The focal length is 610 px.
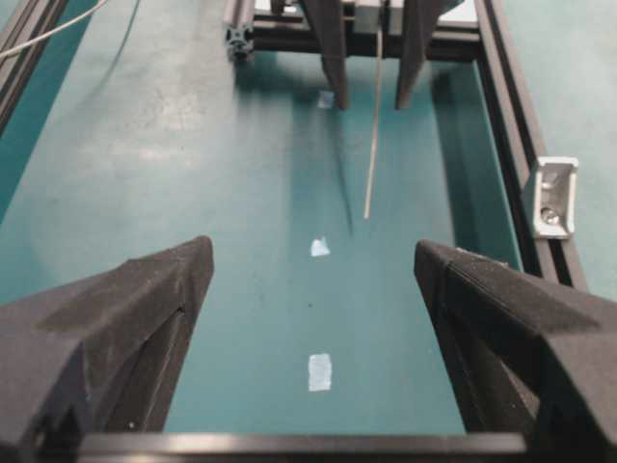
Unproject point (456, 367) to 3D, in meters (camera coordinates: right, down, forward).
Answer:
(0.034, 0.031, 0.134)

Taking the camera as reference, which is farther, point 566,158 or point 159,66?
point 159,66

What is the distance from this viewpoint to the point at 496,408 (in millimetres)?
124

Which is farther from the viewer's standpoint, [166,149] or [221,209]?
[166,149]

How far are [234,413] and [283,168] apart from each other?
15.4 cm

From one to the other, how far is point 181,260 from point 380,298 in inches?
7.41

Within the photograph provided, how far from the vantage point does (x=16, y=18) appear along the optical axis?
15.87 inches

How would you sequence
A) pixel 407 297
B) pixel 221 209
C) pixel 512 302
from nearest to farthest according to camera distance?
pixel 512 302 → pixel 407 297 → pixel 221 209

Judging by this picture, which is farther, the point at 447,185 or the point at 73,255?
the point at 447,185

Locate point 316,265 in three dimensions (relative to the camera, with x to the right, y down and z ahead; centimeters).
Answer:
(0.9, 2.1, 32.2)

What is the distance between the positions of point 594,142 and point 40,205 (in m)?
0.339

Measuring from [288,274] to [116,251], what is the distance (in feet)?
0.303

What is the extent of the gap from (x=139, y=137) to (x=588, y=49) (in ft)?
1.094

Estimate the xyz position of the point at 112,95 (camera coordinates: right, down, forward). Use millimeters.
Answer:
(-124, -86, 405)

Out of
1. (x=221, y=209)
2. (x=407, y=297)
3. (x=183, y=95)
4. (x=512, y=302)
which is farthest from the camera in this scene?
(x=183, y=95)

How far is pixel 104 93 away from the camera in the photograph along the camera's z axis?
40.6 centimetres

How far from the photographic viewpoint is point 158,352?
125 mm

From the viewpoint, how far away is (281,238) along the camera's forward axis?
33.3 centimetres

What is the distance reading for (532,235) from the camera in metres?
0.292

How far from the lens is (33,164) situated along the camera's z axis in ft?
1.189

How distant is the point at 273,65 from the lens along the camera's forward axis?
432mm

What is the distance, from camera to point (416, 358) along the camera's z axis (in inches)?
11.39

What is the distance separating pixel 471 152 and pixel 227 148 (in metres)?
0.151
